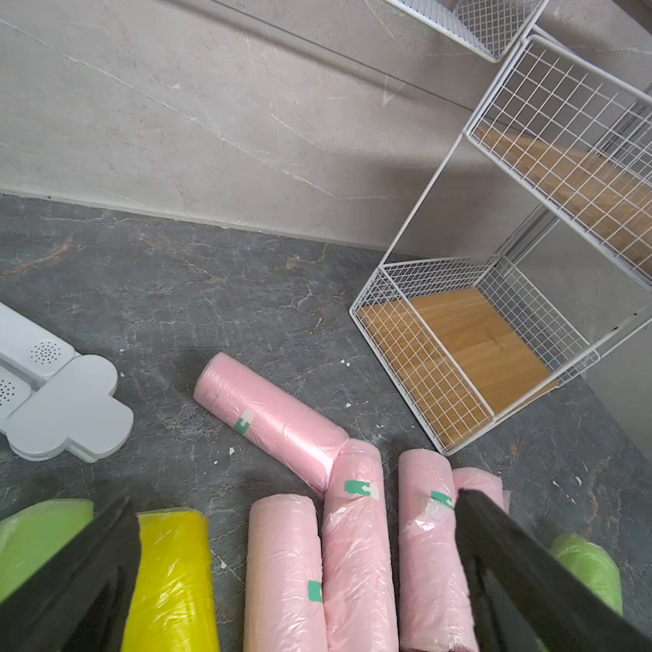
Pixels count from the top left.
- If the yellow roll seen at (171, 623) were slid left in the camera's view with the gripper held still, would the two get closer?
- no
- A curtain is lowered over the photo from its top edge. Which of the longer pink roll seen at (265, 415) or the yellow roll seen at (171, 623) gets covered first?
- the longer pink roll
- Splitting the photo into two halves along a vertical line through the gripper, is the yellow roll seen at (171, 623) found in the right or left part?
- left
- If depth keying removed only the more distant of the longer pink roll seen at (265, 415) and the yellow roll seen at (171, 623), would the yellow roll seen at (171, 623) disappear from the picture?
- no
